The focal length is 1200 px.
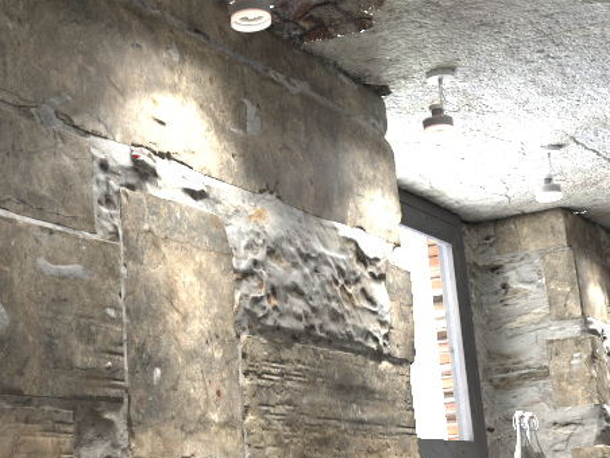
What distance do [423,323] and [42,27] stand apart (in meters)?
2.49

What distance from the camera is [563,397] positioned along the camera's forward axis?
178 inches

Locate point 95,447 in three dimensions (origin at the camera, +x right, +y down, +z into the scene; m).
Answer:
(-0.33, 0.35, 1.88)

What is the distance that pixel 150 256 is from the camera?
2.09m

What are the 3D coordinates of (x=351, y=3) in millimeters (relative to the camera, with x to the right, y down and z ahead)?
(100, -490, 2615)

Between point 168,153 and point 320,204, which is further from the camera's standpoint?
point 320,204

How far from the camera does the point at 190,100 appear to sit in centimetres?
231

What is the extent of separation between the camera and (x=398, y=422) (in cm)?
289

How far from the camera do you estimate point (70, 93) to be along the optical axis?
1.96 meters

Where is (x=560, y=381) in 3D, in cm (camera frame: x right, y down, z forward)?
(92, 55, 453)

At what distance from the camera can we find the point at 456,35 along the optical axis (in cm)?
282

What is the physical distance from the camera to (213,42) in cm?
243

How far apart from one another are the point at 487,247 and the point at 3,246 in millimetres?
3192

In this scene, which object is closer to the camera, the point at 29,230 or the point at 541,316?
the point at 29,230

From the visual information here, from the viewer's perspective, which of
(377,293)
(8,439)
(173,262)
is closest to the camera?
(8,439)

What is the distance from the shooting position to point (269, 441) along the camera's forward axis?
234 centimetres

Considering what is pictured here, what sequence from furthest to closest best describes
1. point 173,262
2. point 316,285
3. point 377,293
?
point 377,293 → point 316,285 → point 173,262

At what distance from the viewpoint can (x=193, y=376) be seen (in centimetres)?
215

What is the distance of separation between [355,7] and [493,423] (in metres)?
2.33

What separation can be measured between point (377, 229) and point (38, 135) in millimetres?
1277

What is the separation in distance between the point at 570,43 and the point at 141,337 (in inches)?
56.6

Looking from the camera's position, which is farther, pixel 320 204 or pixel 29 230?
pixel 320 204

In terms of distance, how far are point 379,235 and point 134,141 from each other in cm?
103
